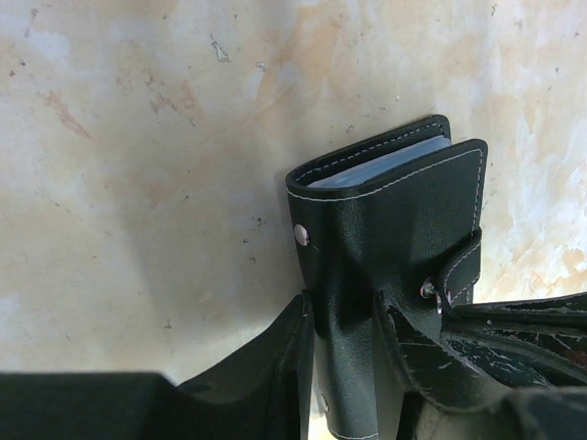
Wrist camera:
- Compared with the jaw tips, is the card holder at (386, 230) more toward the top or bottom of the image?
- The card holder at (386, 230) is nearer the top of the image than the jaw tips.
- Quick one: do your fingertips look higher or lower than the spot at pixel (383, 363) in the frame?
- In the frame, the fingertips appear higher than the spot at pixel (383, 363).
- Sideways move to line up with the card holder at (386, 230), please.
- From here, 1.4 cm right.
